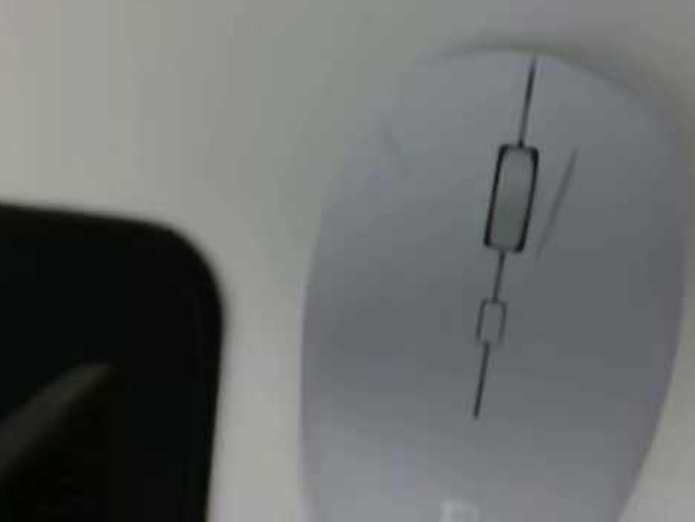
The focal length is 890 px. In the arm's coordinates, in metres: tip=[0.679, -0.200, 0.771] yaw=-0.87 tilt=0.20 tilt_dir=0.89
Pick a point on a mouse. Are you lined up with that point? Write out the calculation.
Mouse: at (493, 292)
Spot straight below the gripper: (446, 301)
Offset right in the image ≈ 0.008 m
Offset up in the image ≈ 0.002 m
Image right, in the arm's axes = (cos(yaw), sin(yaw)) = (cos(-0.87), sin(-0.87)) = (0.645, -0.764)
Image up, in the arm's axes = (-sin(yaw), cos(yaw)) = (0.764, 0.645)
Move = offset right · image right + offset up · image up = 0.008 · (0.645, -0.764) + 0.002 · (0.764, 0.645) = (0.007, -0.005) m
Target = tip + move = (0.679, -0.200) + (0.007, -0.005) = (0.686, -0.205) m
Distance to move = √(0.007² + (-0.005)²) = 0.009 m
Lined up (within 0.02 m)? 0.009 < 0.02, so yes
